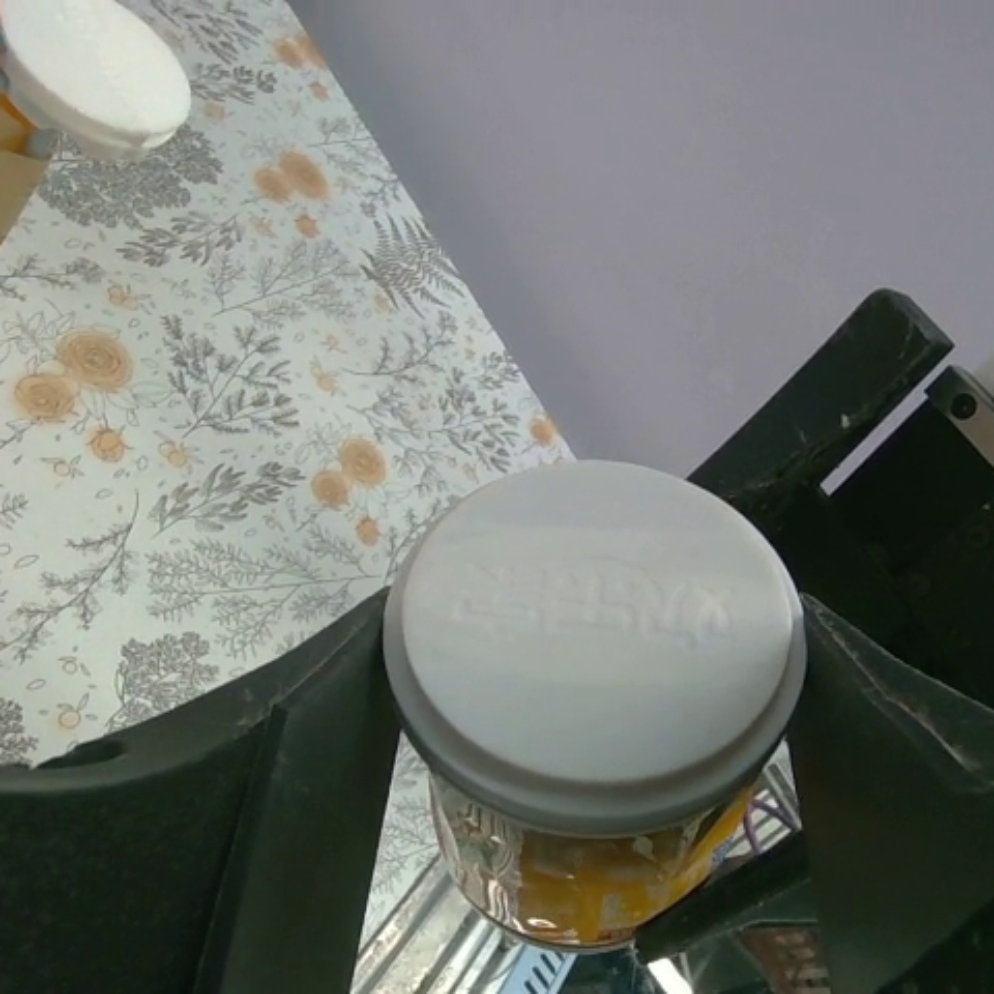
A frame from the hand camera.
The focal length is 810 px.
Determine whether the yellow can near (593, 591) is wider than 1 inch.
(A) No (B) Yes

B

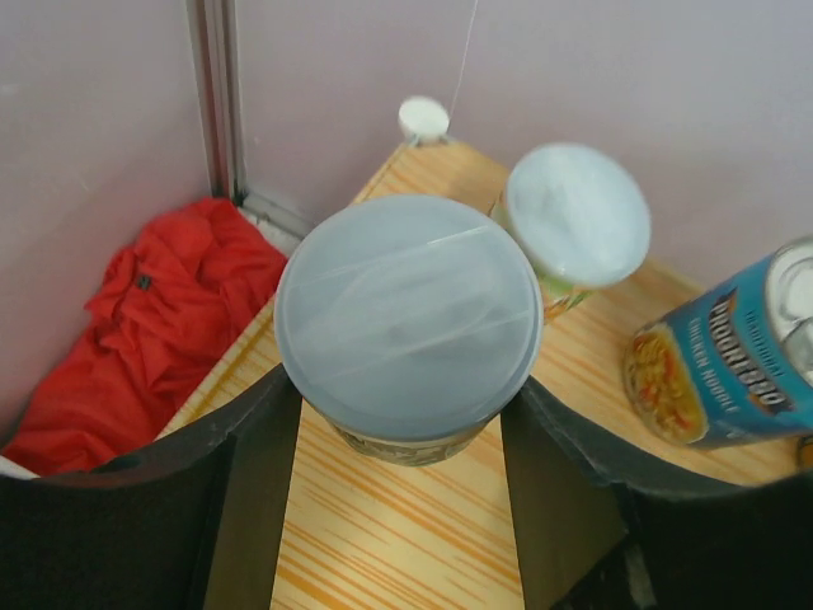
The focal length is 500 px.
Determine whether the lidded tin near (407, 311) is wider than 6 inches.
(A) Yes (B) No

B

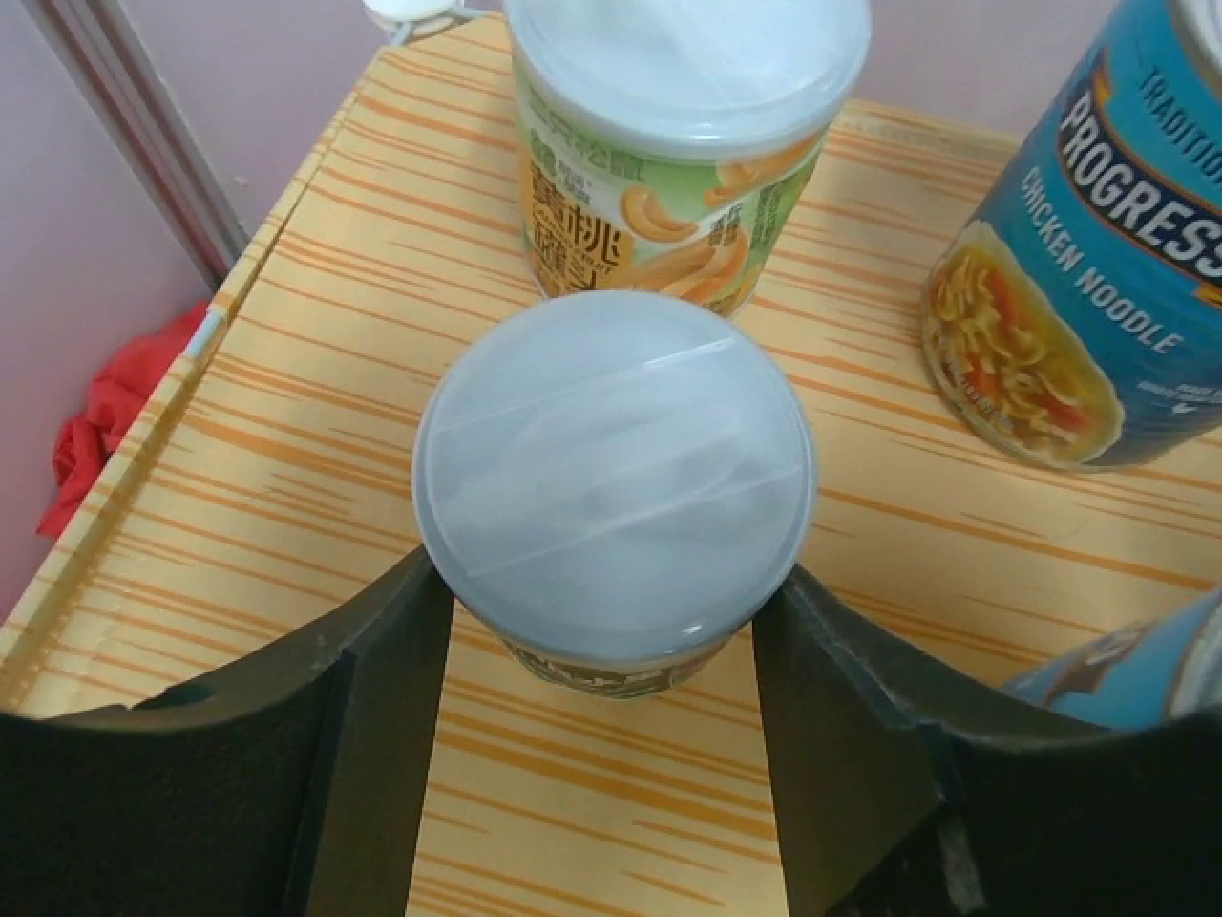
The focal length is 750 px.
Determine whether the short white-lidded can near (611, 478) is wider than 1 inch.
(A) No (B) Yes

B

